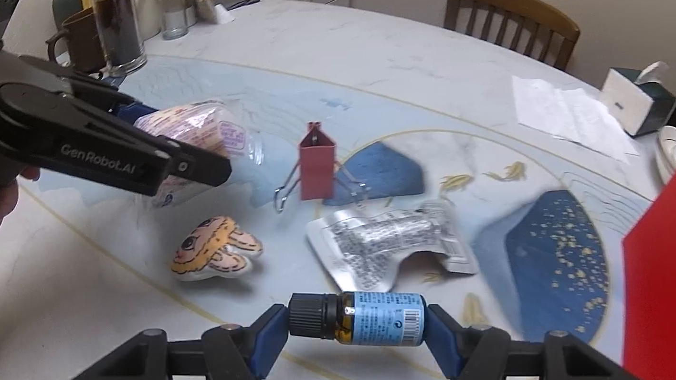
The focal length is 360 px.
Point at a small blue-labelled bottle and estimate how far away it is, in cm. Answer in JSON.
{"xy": [364, 319], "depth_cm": 13.1}
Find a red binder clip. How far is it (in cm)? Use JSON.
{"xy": [316, 163], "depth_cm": 24.0}
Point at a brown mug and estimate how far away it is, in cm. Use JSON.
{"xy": [93, 60], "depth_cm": 39.9}
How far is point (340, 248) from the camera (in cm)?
23.1
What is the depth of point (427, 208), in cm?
25.7
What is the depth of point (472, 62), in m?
0.47
